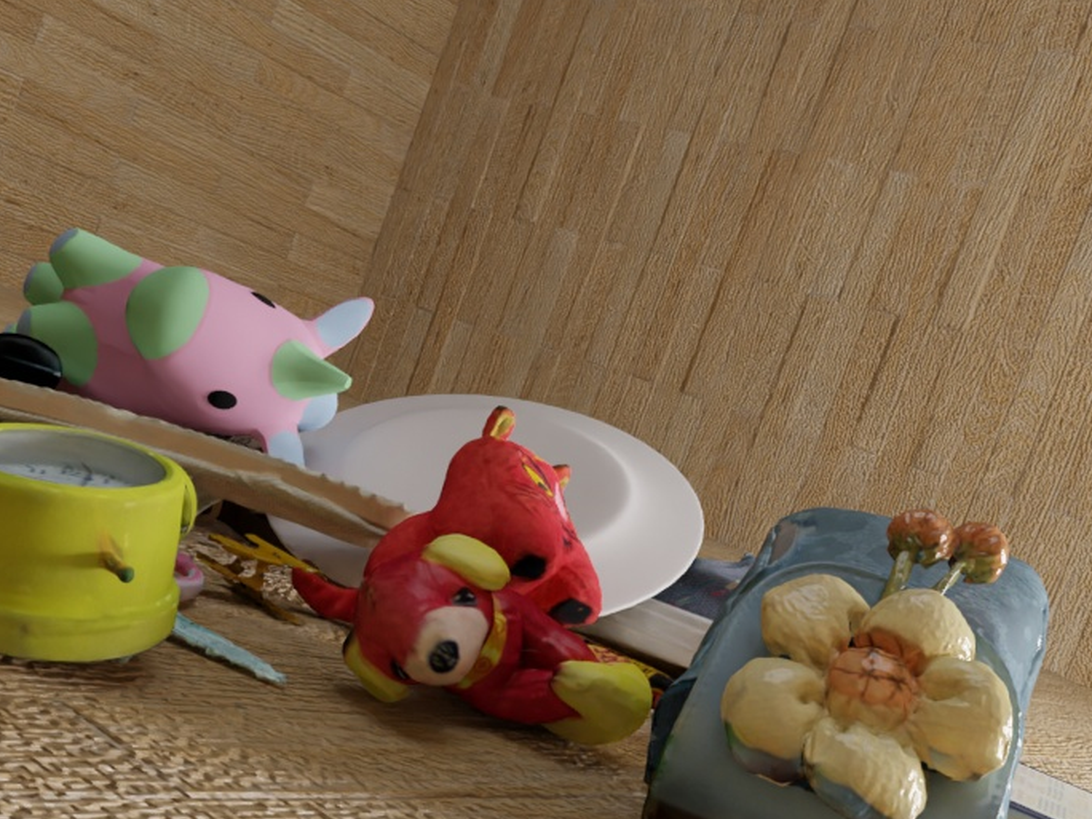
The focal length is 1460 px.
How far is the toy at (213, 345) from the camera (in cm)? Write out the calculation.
Edge pixels: (24, 285), (352, 383)
True span ≈ 19.1 cm
Span in pixels = sqrt((352 - 24)^2 + (383 - 285)^2) = 342 px
Distance = focal length * true span / span in pixels = 1460 * 19.1 / 342 = 81.5 cm
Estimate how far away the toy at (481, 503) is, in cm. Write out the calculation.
Edge pixels: (444, 477), (601, 610)
True span ≈ 9.2 cm
Span in pixels = sqrt((601 - 444)^2 + (610 - 477)^2) = 206 px
Distance = focal length * true span / span in pixels = 1460 * 9.2 / 206 = 65.2 cm
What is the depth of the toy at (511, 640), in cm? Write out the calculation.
Edge pixels: (353, 609), (650, 676)
True span ≈ 11.7 cm
Span in pixels = sqrt((650 - 353)^2 + (676 - 609)^2) = 304 px
Distance = focal length * true span / span in pixels = 1460 * 11.7 / 304 = 56.2 cm
